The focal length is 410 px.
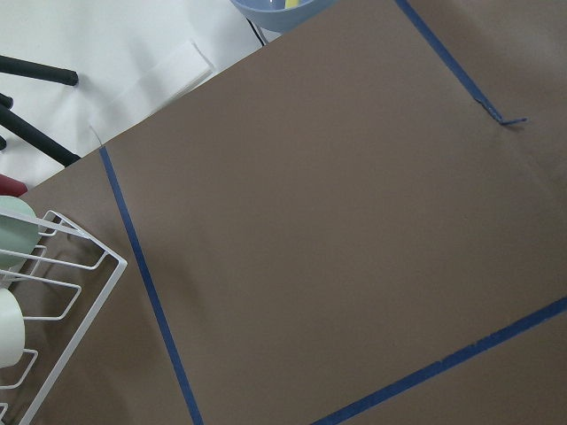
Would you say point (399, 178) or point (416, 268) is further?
point (399, 178)

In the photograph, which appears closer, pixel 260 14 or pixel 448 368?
pixel 448 368

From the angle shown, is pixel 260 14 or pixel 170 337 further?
pixel 260 14

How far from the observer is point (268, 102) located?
471 mm

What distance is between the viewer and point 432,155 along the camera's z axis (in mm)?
408

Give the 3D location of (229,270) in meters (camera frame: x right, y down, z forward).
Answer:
(-0.057, 0.058, 0.432)

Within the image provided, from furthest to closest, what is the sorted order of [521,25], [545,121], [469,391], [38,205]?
[38,205] > [521,25] > [545,121] > [469,391]

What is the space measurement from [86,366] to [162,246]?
0.151 m

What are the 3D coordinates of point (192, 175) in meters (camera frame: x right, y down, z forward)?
(-0.104, -0.045, 0.472)

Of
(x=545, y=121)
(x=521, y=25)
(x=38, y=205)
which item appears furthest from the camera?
(x=38, y=205)

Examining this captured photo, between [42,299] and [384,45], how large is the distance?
485 mm

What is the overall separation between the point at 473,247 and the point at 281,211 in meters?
0.188

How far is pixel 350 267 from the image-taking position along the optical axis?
15.77 inches

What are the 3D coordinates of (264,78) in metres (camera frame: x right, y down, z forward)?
(-0.023, -0.160, 0.482)

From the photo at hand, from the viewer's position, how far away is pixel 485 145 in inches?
15.68

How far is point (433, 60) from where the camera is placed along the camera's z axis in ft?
1.425

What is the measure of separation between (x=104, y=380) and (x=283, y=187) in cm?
28.0

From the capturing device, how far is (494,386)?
13.60 inches

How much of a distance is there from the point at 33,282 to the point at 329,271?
0.353m

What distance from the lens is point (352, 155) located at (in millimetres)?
430

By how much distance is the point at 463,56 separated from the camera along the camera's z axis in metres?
0.427

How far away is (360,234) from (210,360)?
0.196m

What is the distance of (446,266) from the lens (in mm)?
379
